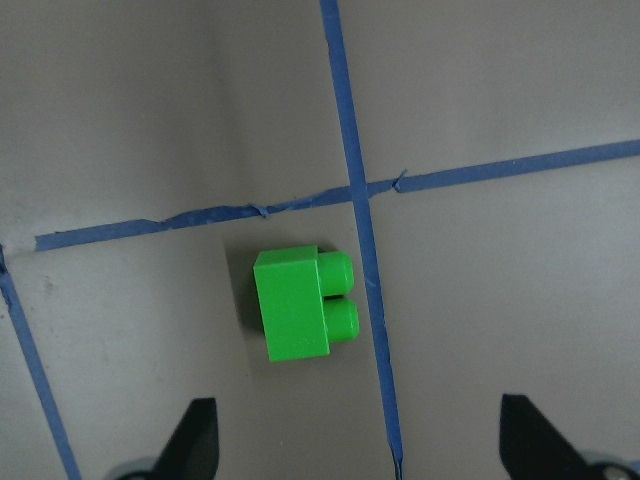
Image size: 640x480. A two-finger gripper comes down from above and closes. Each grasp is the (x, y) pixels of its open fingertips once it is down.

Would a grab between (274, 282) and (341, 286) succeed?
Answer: No

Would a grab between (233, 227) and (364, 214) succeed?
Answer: No

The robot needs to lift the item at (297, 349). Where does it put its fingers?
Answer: [[249, 302], [369, 286]]

